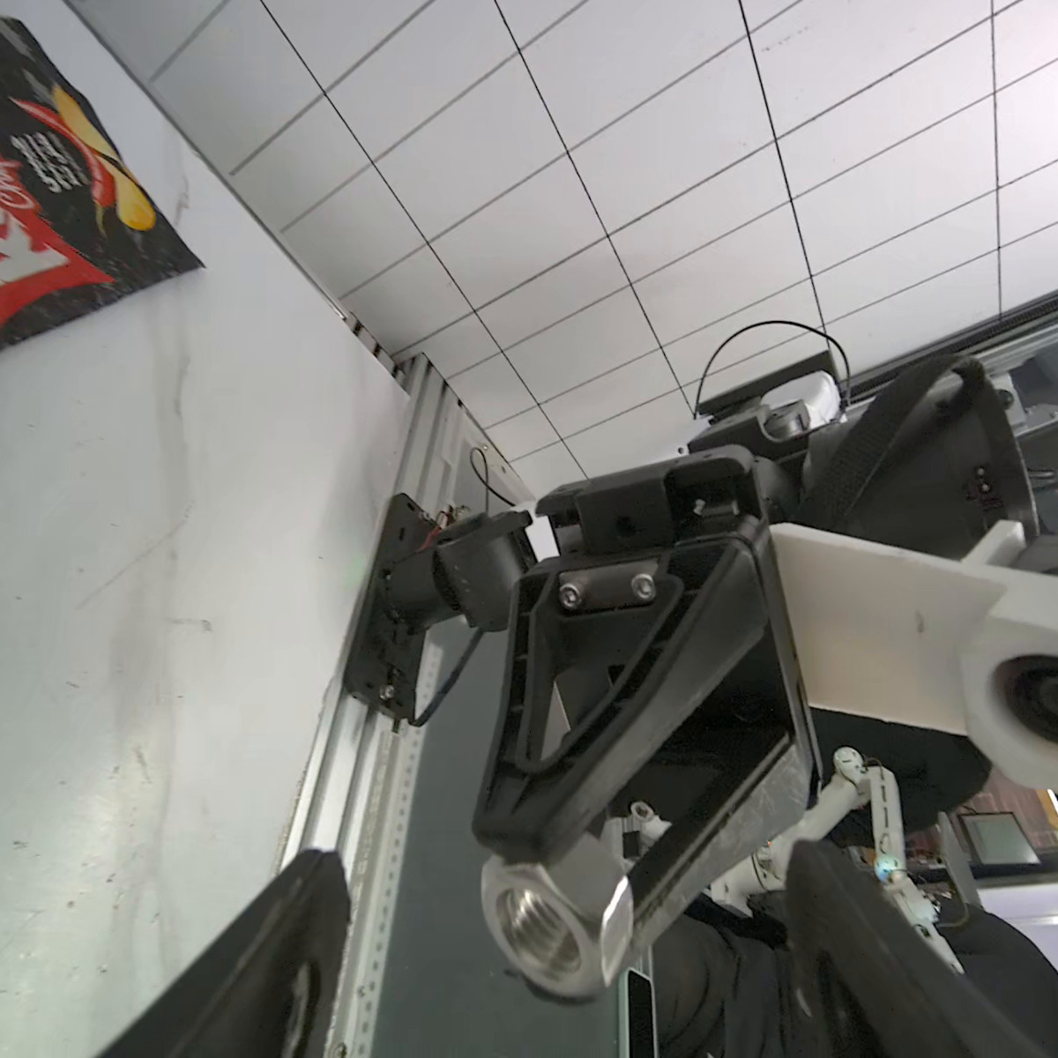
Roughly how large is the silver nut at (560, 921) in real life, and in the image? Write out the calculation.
Physical size ≈ 2.7 cm
Endpoints: (495, 937), (632, 904)
Size in pixels = sqrt((632 - 495)^2 + (937 - 904)^2) = 141 px
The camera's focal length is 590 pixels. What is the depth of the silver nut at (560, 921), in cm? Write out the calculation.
Depth = focal length * physical size / size in pixels = 590 * 2.7 / 141 = 11.3 cm
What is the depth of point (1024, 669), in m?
0.123
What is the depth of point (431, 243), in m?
0.608
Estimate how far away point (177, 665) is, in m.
0.355
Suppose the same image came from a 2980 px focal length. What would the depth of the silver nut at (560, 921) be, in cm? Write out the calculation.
Depth = focal length * physical size / size in pixels = 2980 * 2.7 / 141 = 57.1 cm
